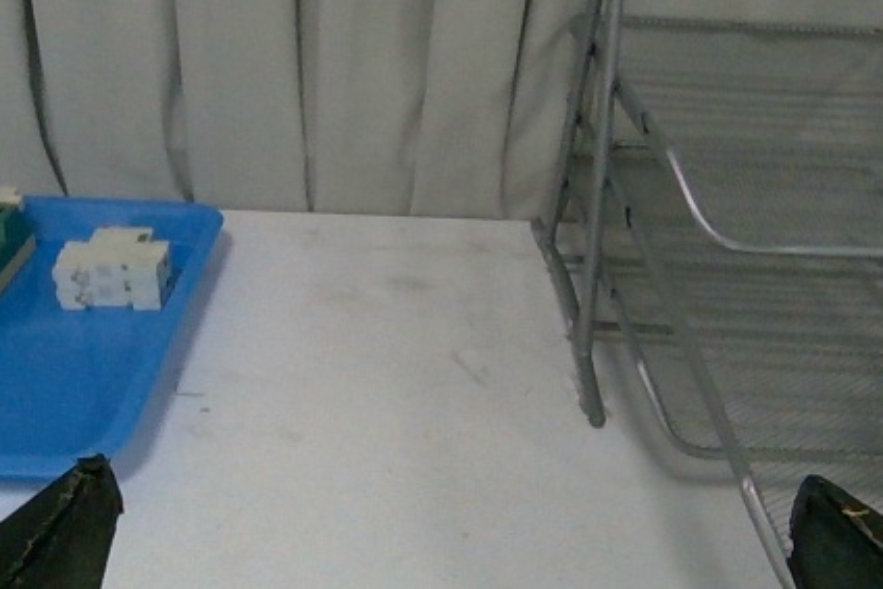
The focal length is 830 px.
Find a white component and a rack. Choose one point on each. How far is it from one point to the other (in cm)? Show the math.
White component: at (119, 269), depth ≈ 59.5 cm
Rack: at (711, 234), depth ≈ 38.8 cm
Difference across the image ≈ 33.8 cm
Depth difference = 59.5 - 38.8 = 20.7 cm
Straight-line distance = sqrt(difference across the image^2 + depth difference^2) = sqrt(33.8^2 + 20.7^2) = 39.6 cm
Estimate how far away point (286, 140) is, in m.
0.708
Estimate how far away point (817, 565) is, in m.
0.094
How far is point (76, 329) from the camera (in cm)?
58.5
